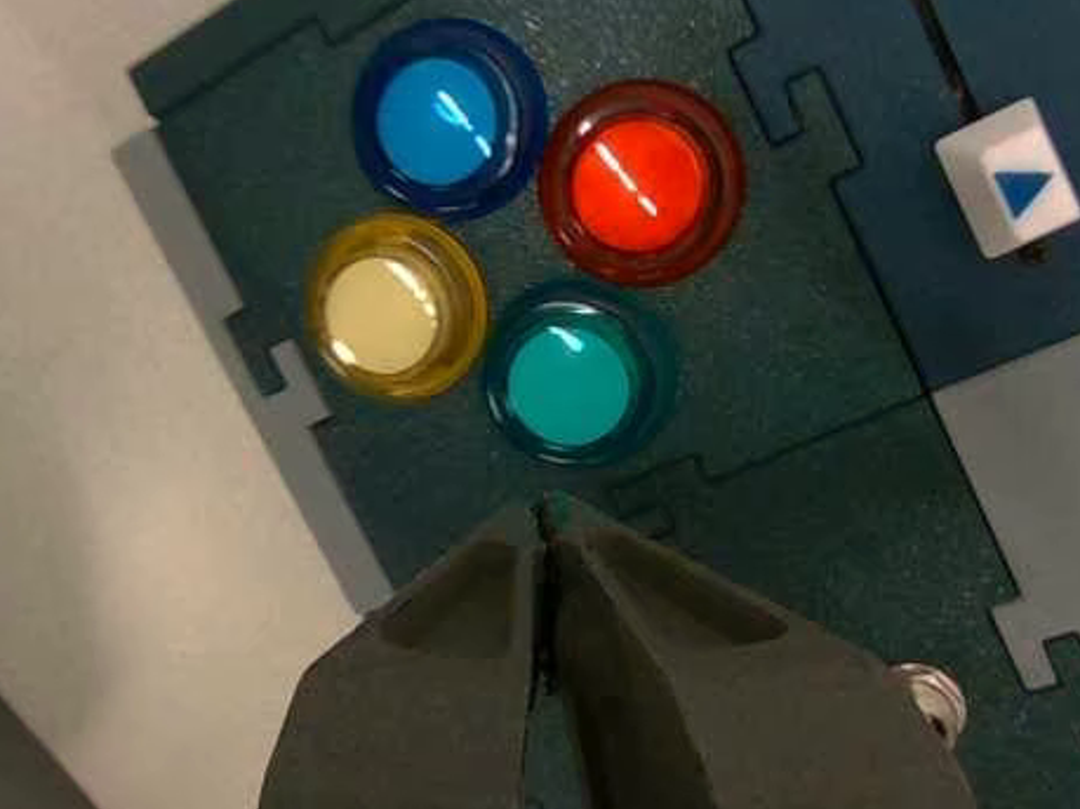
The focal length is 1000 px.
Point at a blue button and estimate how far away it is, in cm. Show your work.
Pixel: (434, 109)
Edges: (438, 59), (438, 184)
Span in the image = 184 − 59 = 125 px
Physical span ≈ 1.9 cm
Distance from the camera = focal length × physical span / span in the image = 1000 × 1.9 / 125 = 15.2 cm
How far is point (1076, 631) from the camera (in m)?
0.160
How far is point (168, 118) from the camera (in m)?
0.179
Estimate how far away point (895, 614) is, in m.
0.166
